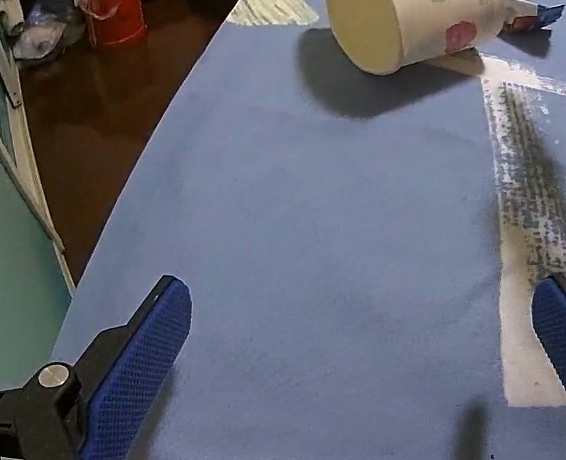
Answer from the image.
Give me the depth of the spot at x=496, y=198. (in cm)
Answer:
17.0 cm
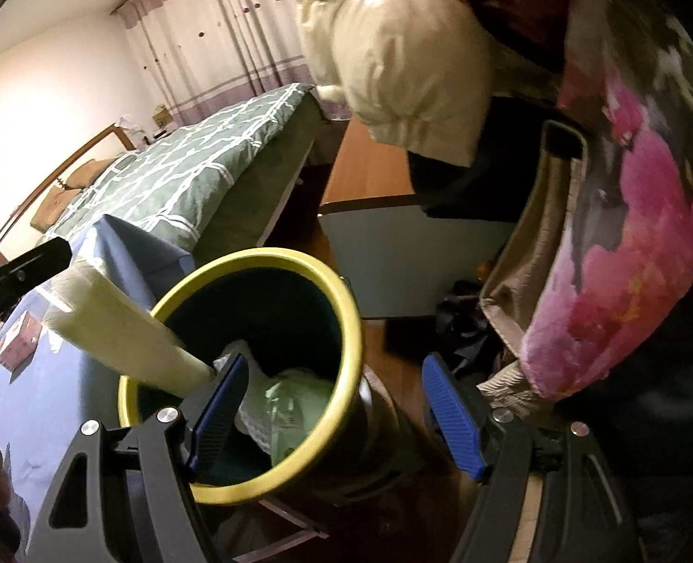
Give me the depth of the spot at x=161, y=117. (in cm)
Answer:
250.3 cm
